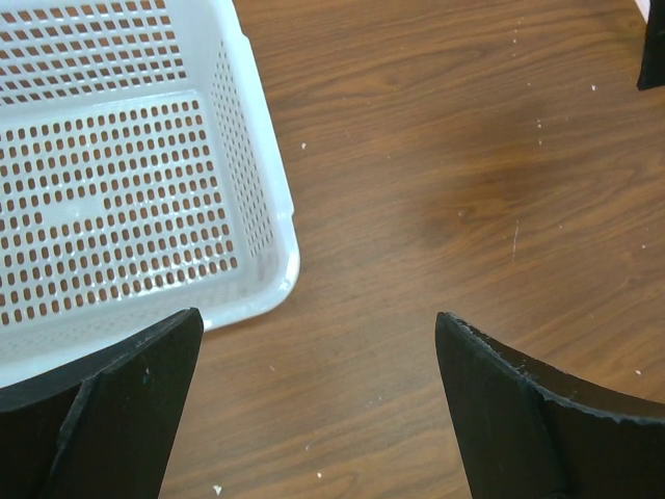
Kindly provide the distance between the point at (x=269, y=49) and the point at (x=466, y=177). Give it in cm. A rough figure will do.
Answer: Straight line: 24 centimeters.
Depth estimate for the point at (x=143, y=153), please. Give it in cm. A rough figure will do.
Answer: The point at (x=143, y=153) sits about 37 centimeters away.
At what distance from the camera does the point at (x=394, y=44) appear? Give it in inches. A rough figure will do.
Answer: It's 17 inches away.
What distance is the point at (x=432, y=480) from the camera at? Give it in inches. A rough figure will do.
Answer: Roughly 15 inches from the viewpoint.
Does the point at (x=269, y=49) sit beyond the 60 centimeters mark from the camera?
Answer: no
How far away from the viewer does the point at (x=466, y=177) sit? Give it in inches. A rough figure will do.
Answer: I'd say 17 inches.
